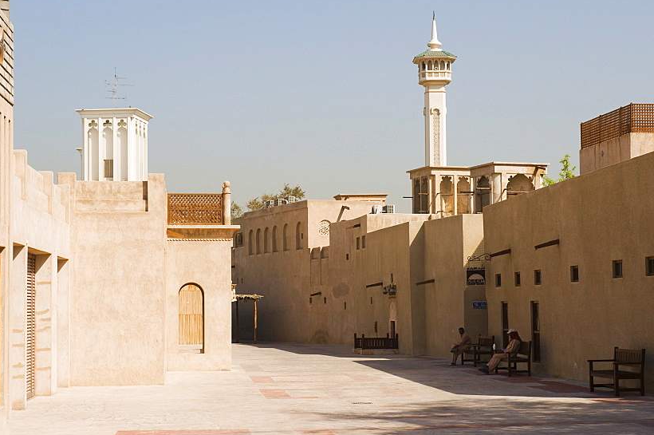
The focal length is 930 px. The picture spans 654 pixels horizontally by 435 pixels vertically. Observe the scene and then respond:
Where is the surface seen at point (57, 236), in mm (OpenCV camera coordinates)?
(-5902, 420, 20337)

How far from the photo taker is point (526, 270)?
2575 cm

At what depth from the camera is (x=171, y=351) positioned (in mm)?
26662

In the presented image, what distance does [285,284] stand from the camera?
187ft

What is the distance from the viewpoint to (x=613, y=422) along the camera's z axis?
14.5 metres

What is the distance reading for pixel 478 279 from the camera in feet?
97.8

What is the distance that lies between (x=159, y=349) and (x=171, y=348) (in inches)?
185

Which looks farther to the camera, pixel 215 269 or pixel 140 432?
pixel 215 269

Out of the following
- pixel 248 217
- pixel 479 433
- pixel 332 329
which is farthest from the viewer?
pixel 248 217

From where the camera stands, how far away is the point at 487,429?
13823 mm

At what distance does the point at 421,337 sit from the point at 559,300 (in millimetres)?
12524

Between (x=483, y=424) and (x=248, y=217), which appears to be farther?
(x=248, y=217)

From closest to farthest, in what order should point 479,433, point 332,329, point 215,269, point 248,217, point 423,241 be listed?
point 479,433
point 215,269
point 423,241
point 332,329
point 248,217

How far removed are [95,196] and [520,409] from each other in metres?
11.6

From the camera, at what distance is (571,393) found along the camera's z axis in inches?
756

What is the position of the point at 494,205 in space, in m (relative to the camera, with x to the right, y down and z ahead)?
(5.11, -0.36, 28.47)

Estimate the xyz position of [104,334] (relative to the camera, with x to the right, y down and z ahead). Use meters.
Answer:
(-5.28, 2.77, 22.04)

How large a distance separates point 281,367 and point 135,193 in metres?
8.82

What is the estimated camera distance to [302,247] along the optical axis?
179 ft

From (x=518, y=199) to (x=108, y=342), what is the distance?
11935 millimetres

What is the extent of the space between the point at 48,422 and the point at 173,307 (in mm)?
11340

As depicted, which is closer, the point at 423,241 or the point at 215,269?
the point at 215,269

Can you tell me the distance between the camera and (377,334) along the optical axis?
4111cm
